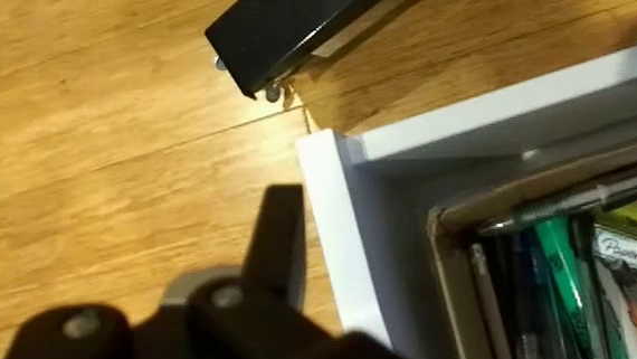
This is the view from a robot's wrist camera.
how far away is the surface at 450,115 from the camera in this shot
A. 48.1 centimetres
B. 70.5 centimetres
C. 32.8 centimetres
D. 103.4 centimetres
C.
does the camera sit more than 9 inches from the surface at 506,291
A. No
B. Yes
B.
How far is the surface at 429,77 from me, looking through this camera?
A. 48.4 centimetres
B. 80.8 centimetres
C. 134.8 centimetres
B.
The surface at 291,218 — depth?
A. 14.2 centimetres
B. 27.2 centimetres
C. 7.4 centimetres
A.
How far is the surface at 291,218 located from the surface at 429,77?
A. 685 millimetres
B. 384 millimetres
A.
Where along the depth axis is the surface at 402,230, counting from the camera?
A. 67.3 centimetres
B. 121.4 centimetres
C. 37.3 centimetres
C.
